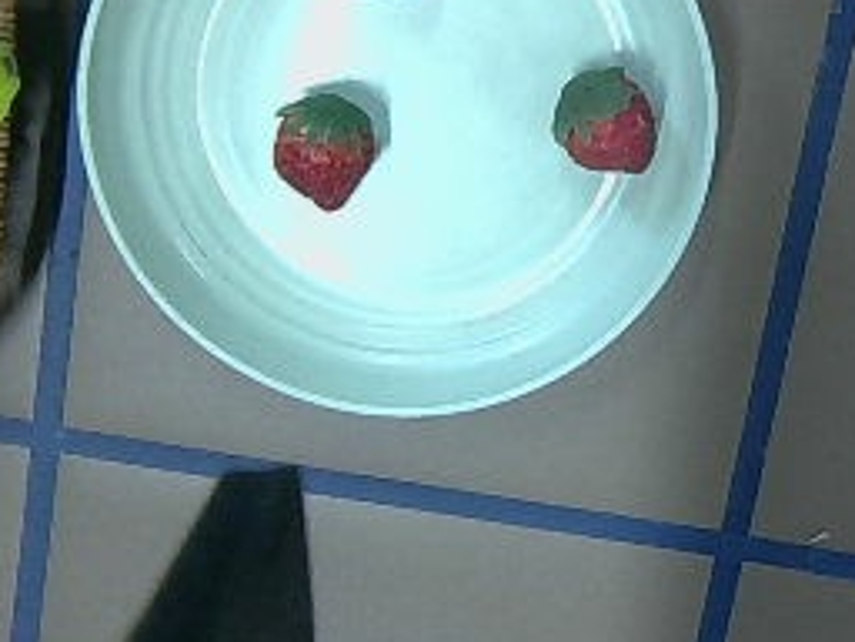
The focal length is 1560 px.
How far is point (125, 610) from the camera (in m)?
0.55
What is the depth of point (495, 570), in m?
0.55
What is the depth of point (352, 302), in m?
0.51
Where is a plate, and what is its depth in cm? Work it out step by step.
Pixel: (482, 262)
Opposite edges: (78, 103), (716, 103)
Span in pixels = 716 - 78 = 638 px
Actual span ≈ 19.6 cm
Depth = focal length * actual span / span in pixels = 1560 * 19.6 / 638 = 47.9 cm
